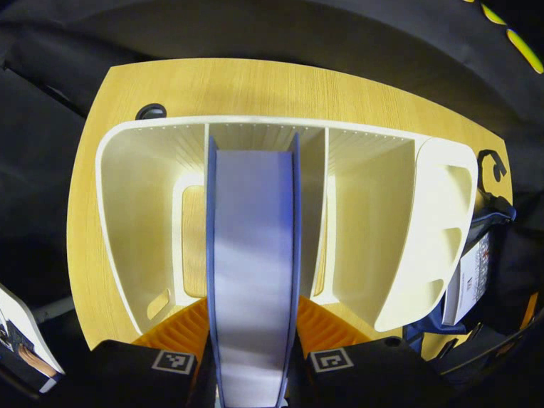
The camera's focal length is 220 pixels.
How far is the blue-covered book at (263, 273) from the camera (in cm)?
10.4
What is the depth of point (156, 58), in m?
0.336
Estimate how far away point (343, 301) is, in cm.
28.0
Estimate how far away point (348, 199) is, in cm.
28.5
